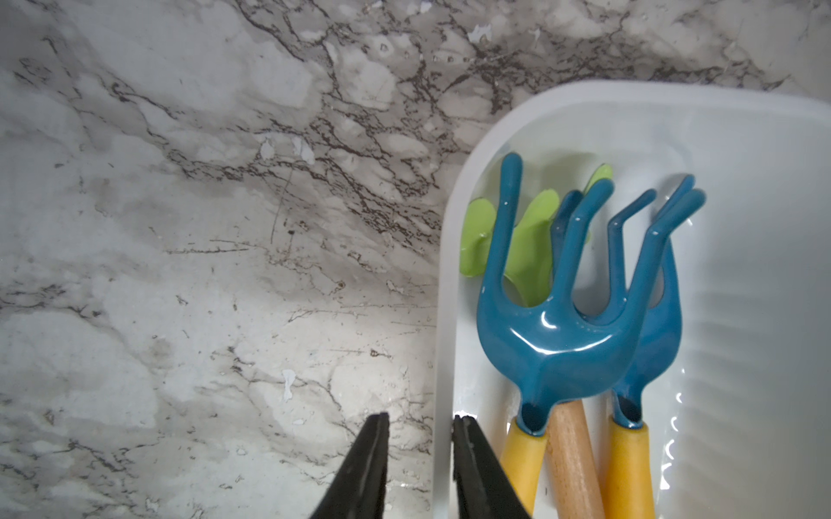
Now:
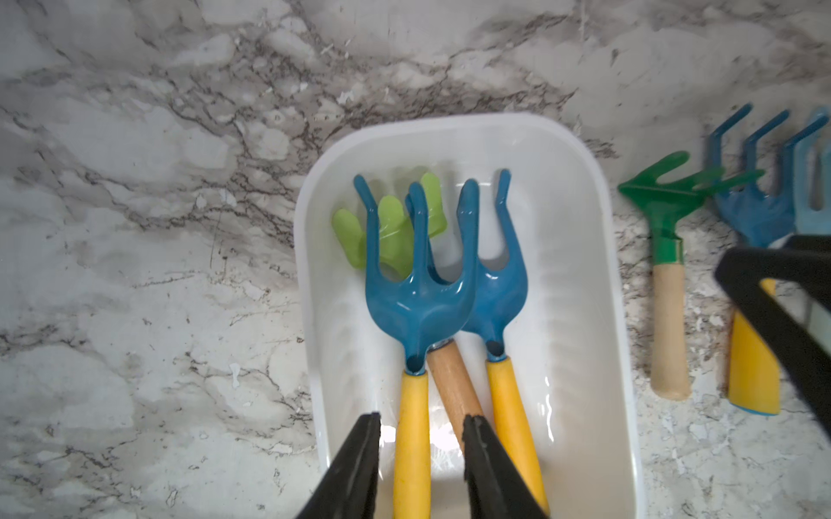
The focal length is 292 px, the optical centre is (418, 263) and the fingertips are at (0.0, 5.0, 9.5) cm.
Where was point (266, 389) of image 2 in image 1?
[325, 407]
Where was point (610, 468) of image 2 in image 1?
out of view
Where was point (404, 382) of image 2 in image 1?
[515, 439]
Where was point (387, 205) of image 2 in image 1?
[541, 202]
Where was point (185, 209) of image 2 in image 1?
[245, 157]
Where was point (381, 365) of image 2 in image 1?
[475, 399]
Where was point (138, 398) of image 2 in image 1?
[163, 395]
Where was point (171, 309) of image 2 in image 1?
[214, 289]
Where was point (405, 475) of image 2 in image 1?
out of view
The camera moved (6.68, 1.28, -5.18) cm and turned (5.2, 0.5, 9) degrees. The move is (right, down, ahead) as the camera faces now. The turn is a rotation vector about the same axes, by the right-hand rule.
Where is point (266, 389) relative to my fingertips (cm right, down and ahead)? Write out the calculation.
Same point in image 1: (325, 407)
Lens distortion: small
With the camera's turn undone = (325, 407) rotated by (-5.2, -0.5, -9) degrees = (344, 456)
Parallax in x = 344 - 266 = 78 px
Pixels from centre = 344 - 418 = -74 px
Depth = (focal length × move right - pixels from centre × move ahead) / parallax = (292 × 6.68 - (-74) × (-5.18)) / 78 = (1950.56 - 383.32) / 78 = 1567.24 / 78 = 20.1 cm
Right of the camera ≈ -10.5 cm
Down from the camera ≈ 8.1 cm
From the fingertips = (right, down, depth) - fingertips = (-10.5, 8.1, 20.1) - (0.0, 5.0, 9.5) = (-10.5, 3.1, 10.6) cm
Would closing now pinch that exact spot? no
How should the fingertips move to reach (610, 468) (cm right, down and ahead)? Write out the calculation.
Same point in image 1: out of view, so can't triangulate
Estimated depth ≈ 17.4 cm
Right of the camera ≈ 11.5 cm
Down from the camera ≈ 11.5 cm
From the fingertips = (right, down, depth) - fingertips = (11.5, 11.5, 17.4) - (0.0, 5.0, 9.5) = (11.5, 6.5, 7.9) cm
Would closing now pinch that exact spot? no
